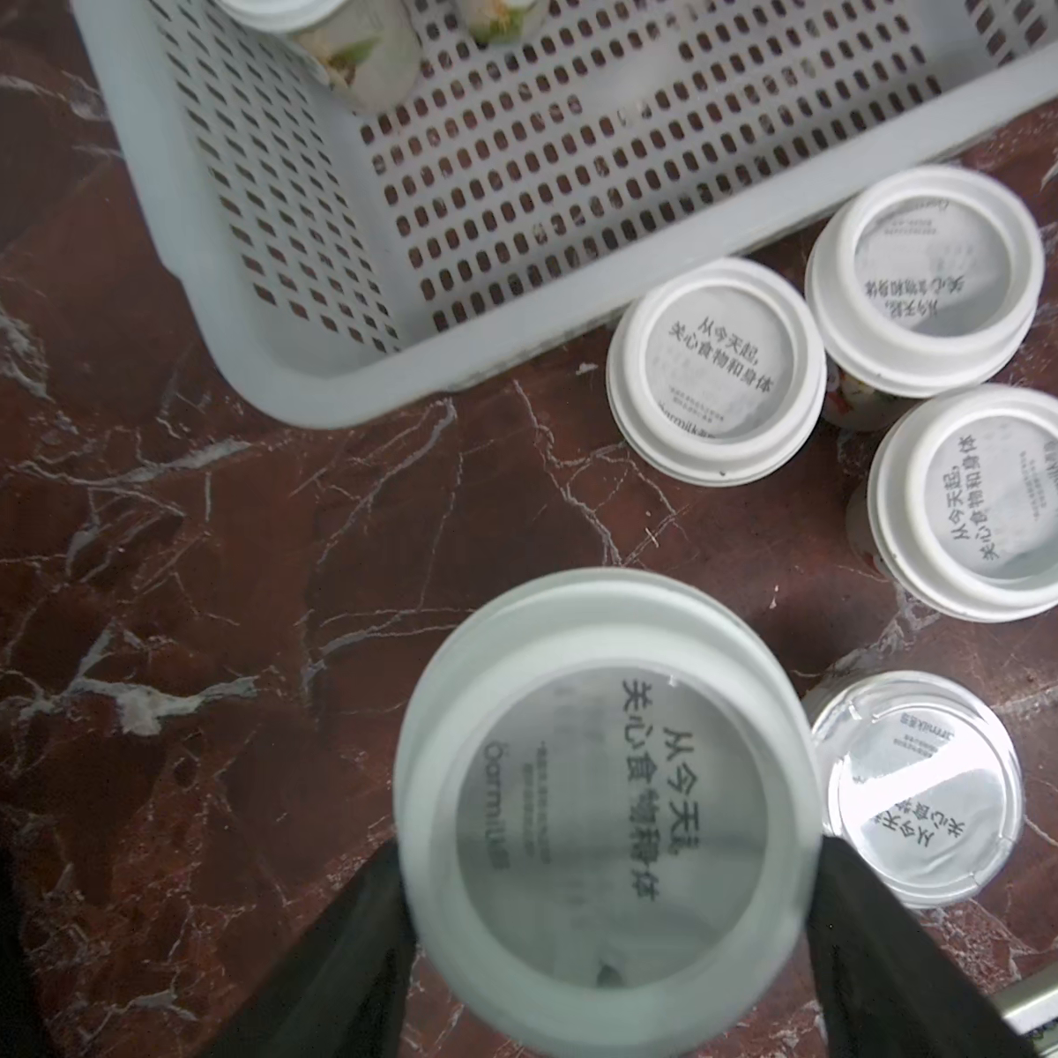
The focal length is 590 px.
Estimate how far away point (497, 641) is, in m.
0.093
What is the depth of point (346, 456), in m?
0.277
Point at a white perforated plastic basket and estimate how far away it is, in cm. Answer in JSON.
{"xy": [390, 251], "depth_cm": 27.7}
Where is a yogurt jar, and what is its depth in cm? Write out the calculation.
Position in the image: (607, 802)
Endpoints: (395, 812), (822, 812)
Span in the image = 822 − 395 = 427 px
True span ≈ 6.5 cm
Depth = focal length × true span ÷ span in the image = 590 × 6.5 ÷ 427 = 9.0 cm
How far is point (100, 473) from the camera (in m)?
0.282
